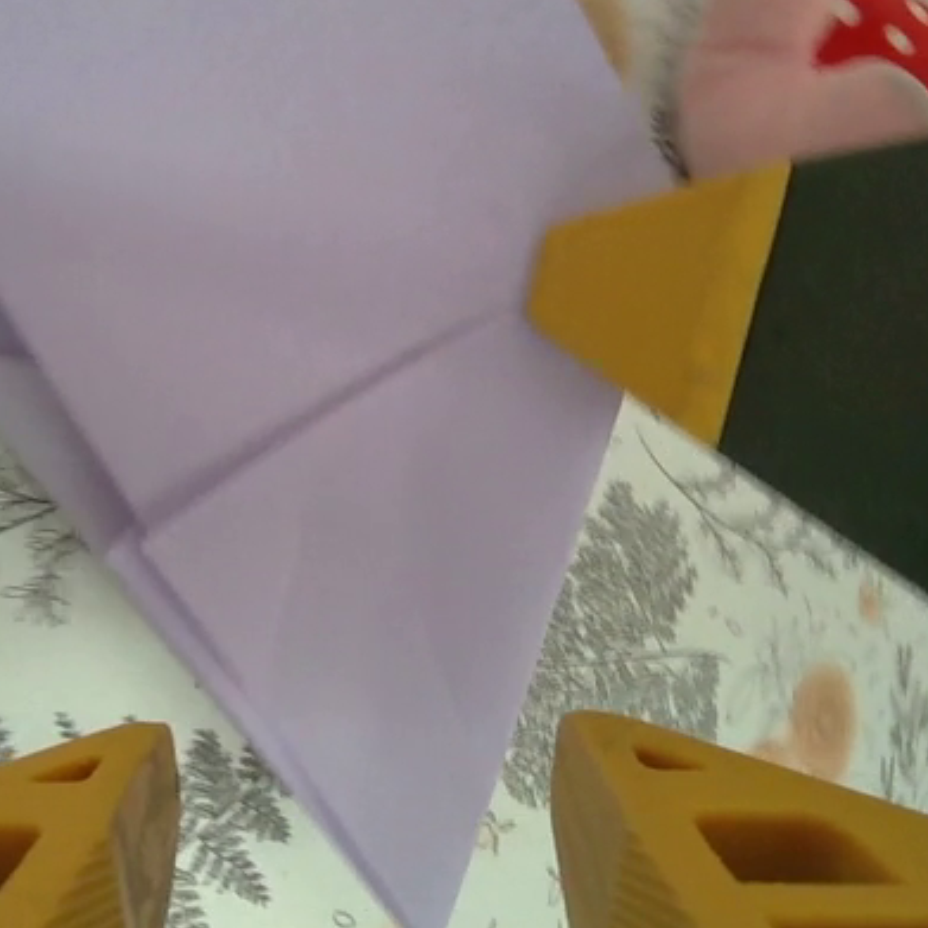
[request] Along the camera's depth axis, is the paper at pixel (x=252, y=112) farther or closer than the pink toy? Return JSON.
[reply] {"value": "closer"}
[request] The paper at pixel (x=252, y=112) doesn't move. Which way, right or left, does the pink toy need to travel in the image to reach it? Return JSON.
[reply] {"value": "left"}
